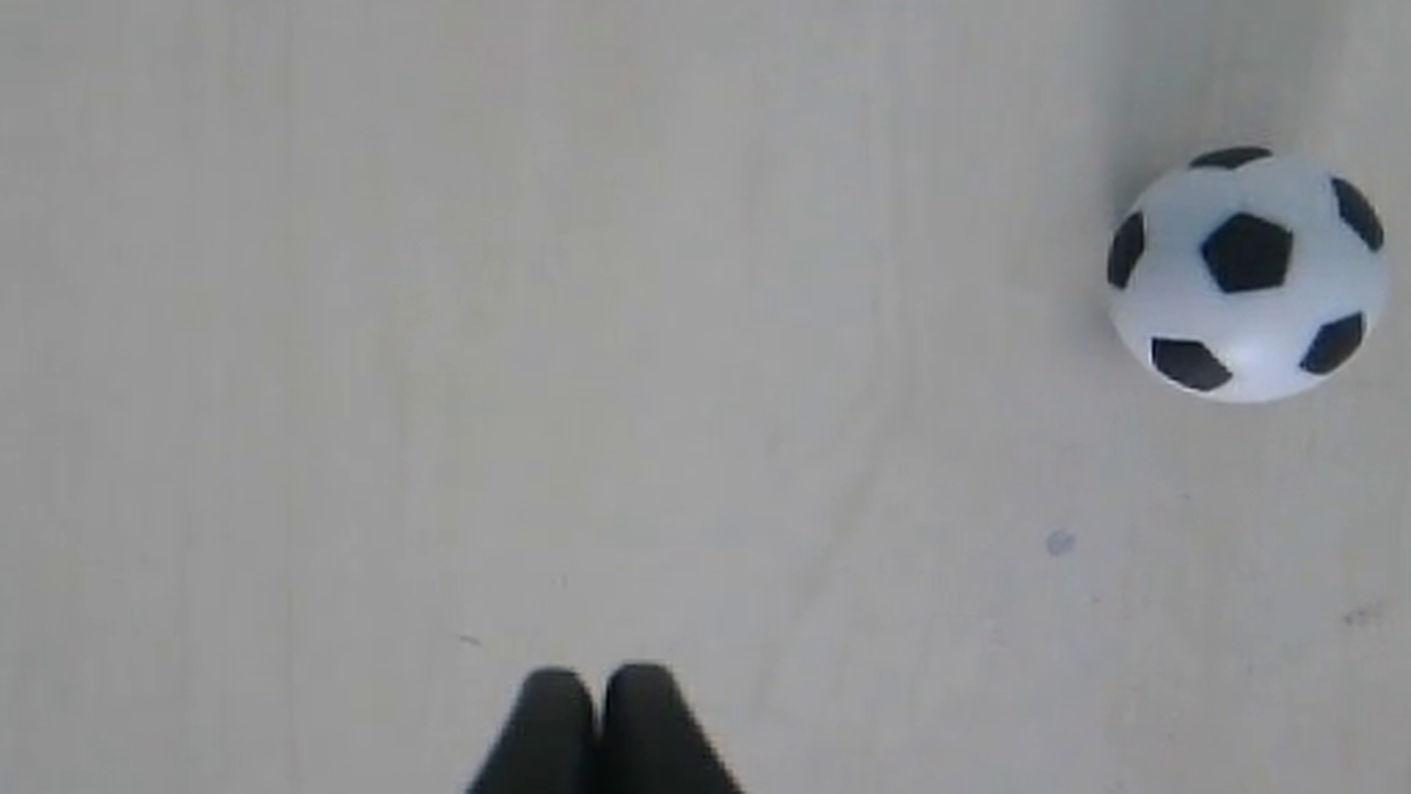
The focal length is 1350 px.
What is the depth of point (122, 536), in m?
0.204
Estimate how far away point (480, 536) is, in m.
0.209
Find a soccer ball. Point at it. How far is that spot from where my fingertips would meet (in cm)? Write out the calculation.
Where the fingertips would meet: at (604, 765), depth ≈ 12.0 cm
Soccer ball: at (1249, 266), depth ≈ 17.7 cm
Ahead = object depth − fingertip depth = 17.7 − 12.0 = 5.7 cm
Right of the fingertips ≈ 8.3 cm
Down from the fingertips ≈ -5.0 cm
Straight-line distance = √(ahead² + right² + down²) = √(5.7² + 8.3² + (-5.0)²) = 11.2 cm
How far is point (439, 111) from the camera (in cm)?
19.9
